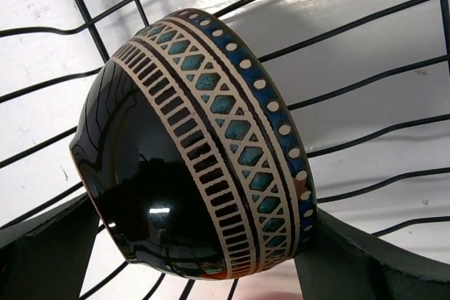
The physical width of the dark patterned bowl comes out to 7 cm.
